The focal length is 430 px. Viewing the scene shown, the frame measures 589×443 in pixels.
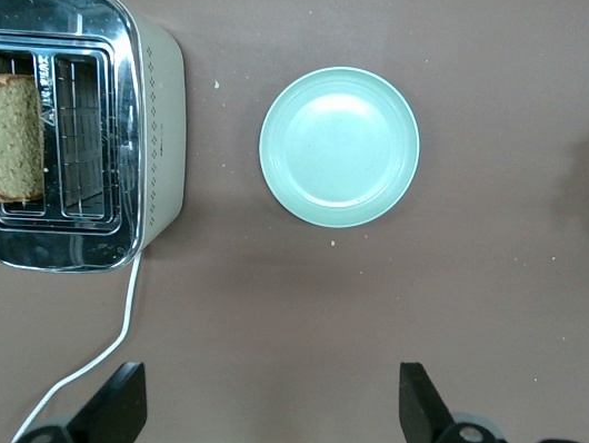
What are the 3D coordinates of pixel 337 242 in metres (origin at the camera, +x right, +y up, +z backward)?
(0.058, -0.027, -0.583)

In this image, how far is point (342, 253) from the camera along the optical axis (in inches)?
23.10

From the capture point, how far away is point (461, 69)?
53.0 centimetres

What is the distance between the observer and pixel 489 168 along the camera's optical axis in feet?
1.843

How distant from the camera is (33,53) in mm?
347

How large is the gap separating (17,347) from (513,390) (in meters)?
0.725

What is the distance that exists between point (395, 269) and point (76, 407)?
504mm

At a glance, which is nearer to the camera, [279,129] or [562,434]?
[279,129]

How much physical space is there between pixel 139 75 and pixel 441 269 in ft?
1.482

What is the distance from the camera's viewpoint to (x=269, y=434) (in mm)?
656

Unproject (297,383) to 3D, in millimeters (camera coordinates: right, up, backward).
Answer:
(4, -236, -635)

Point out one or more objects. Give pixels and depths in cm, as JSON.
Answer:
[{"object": "toaster", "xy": [159, 138], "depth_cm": 41.8}]

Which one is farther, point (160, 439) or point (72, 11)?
point (160, 439)

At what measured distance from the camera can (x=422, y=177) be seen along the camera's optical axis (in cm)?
56.3

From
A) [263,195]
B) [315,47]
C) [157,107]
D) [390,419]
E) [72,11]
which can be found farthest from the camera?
[390,419]

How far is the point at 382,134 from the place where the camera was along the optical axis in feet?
1.769

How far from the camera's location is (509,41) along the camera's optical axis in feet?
1.714

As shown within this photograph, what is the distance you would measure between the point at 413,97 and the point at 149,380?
0.536 meters
